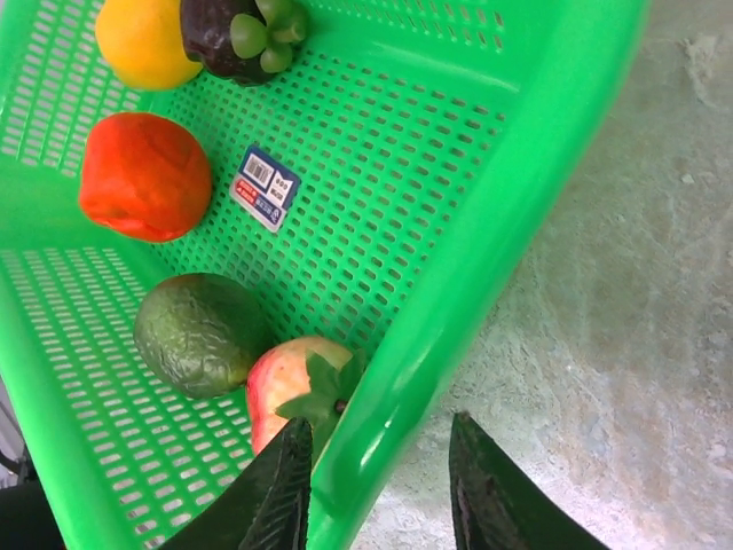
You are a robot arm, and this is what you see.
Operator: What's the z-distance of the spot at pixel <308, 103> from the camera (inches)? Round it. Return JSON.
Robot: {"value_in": 9}
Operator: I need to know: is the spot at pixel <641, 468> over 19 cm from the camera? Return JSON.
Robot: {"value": false}
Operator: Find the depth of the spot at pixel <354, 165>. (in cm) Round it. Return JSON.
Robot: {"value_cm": 22}
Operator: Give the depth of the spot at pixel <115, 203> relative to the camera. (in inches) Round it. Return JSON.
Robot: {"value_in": 9}
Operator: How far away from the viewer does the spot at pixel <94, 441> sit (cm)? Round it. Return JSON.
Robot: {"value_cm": 16}
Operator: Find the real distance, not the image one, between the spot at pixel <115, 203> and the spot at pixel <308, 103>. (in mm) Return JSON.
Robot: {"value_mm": 114}
